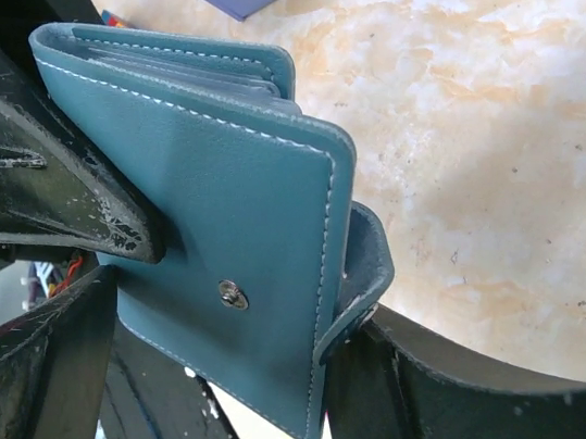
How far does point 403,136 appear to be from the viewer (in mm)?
272

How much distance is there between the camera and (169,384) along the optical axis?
0.35 metres

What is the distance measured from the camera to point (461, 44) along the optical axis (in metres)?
0.26

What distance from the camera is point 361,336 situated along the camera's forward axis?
9.9 cm

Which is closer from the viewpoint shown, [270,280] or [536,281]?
[270,280]

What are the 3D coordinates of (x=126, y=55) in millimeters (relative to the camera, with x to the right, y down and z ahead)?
(-37, -37, 101)

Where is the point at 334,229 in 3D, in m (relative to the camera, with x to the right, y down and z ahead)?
(0.007, 0.002, 0.083)

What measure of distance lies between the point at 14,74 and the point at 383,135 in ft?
0.69

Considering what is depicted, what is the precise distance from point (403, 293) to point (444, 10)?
15.6cm

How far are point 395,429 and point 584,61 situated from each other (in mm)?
214

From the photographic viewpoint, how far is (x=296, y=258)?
0.09 metres

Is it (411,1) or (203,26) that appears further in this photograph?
(203,26)

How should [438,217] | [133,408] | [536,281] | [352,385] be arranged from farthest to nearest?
[133,408]
[438,217]
[536,281]
[352,385]

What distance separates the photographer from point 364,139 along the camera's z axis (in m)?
0.28

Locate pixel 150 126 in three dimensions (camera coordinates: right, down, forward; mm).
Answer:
(-29, -19, 94)

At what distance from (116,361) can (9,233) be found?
29.2 cm

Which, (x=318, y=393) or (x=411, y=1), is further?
(x=411, y=1)

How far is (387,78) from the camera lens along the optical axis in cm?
28.1

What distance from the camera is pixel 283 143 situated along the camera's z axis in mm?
79

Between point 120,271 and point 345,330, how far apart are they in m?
0.07

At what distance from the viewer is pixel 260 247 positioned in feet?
0.31

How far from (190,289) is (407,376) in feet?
0.20

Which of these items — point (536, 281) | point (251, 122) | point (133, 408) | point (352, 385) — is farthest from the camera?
point (133, 408)
